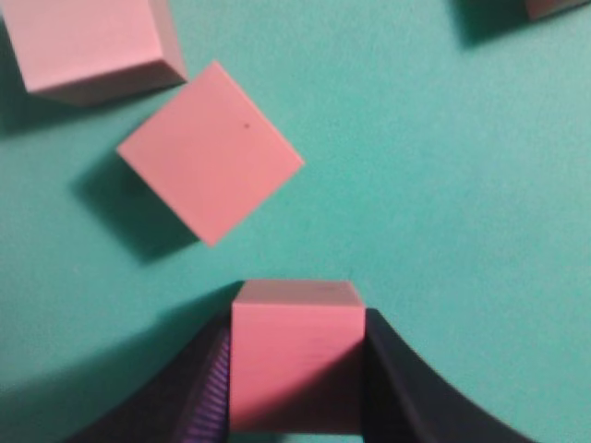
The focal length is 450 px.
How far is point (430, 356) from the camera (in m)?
0.14
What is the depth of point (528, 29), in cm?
13.1
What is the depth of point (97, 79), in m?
0.10
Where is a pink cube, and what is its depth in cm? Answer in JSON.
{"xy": [298, 331], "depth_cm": 10.6}
